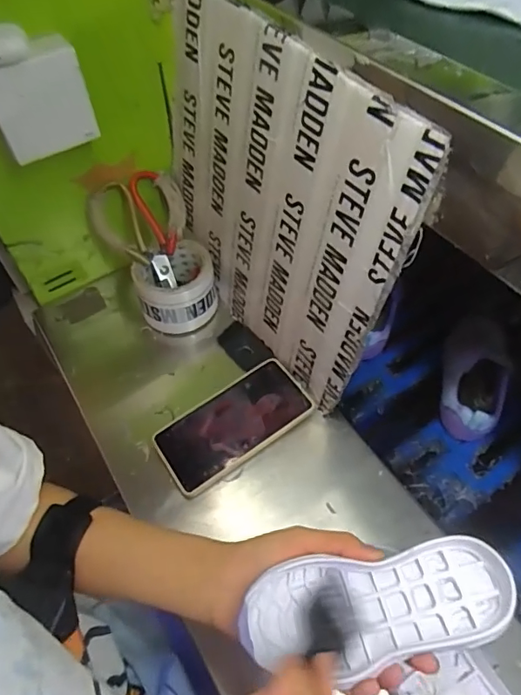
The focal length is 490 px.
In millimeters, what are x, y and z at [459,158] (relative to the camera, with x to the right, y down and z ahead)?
(123, -117, 301)

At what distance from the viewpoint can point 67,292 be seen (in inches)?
25.90

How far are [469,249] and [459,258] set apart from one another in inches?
14.35

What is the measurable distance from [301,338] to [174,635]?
33.9 cm

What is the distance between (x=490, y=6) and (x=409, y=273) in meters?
0.35

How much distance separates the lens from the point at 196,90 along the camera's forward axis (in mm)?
500

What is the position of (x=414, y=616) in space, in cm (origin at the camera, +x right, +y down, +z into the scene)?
(9.6, 16.8, 32.3)

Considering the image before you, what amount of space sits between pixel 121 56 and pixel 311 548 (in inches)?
20.20

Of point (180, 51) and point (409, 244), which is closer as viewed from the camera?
point (409, 244)

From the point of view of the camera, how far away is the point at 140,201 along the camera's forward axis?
589 mm

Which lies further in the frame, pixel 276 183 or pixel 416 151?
pixel 276 183

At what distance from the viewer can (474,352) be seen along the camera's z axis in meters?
0.56

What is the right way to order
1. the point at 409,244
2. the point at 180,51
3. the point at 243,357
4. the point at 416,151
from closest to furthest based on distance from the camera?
the point at 416,151
the point at 409,244
the point at 180,51
the point at 243,357

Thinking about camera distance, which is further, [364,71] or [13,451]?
[13,451]

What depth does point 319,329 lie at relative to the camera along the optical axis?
48.3cm

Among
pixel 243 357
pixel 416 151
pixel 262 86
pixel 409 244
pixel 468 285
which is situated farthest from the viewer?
pixel 468 285

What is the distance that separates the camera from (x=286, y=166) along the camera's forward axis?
0.42 meters

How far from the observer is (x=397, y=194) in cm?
33.7

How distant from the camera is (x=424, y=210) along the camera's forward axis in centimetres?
33.3

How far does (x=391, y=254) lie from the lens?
363 mm

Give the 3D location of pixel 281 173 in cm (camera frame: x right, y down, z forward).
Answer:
(1.9, -15.8, 43.5)

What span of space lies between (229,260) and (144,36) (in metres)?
0.25

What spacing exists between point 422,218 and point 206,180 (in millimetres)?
300
